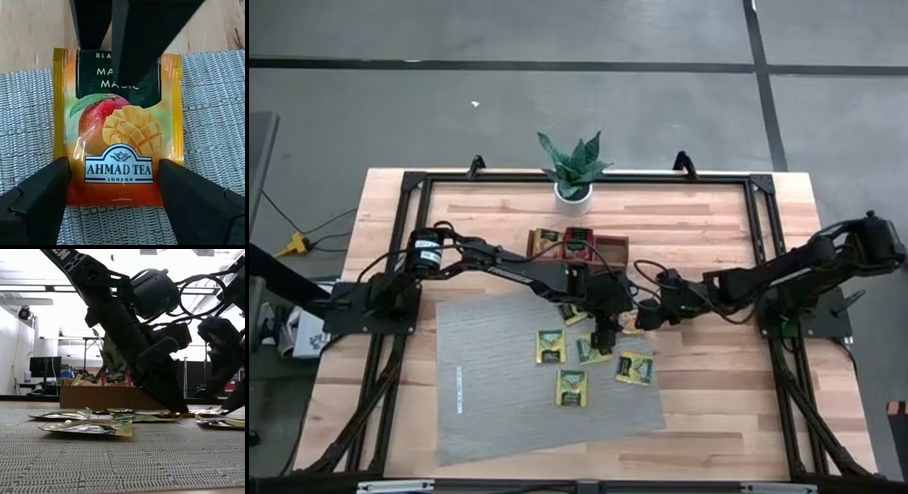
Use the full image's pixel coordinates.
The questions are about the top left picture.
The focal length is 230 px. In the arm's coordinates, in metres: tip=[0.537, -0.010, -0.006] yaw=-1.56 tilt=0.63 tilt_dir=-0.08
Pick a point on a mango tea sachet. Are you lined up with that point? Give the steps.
Mango tea sachet: pixel (115, 143)
Going straight down, the gripper lands at: (117, 170)
Offset right in the image ≈ -0.002 m
Offset up in the image ≈ 0.011 m
Image right, in the arm's axes = (cos(yaw), sin(yaw)) = (cos(-1.56), sin(-1.56)) = (0.011, -1.000)
Image up, in the arm's axes = (-sin(yaw), cos(yaw)) = (1.000, 0.011)
Move = offset right * image right + offset up * image up = -0.002 * (0.011, -1.000) + 0.011 * (1.000, 0.011) = (0.011, 0.002) m
Target = tip + move = (0.537, -0.010) + (0.011, 0.002) = (0.548, -0.008) m
Length of the move = sqrt(0.011^2 + 0.002^2) = 0.011 m
Lined up (within 0.02 m)? 0.011 < 0.02, so yes
